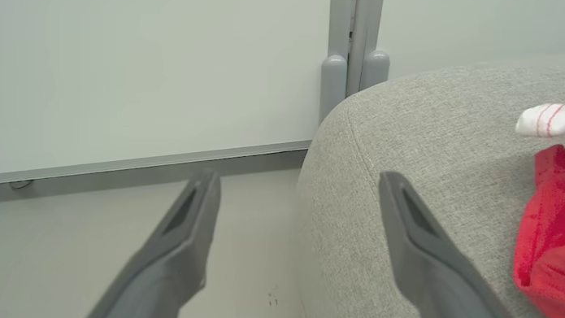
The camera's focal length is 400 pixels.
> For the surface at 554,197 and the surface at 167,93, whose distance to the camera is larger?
the surface at 167,93
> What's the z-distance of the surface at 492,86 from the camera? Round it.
around 31 centimetres
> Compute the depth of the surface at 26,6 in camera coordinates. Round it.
around 50 centimetres
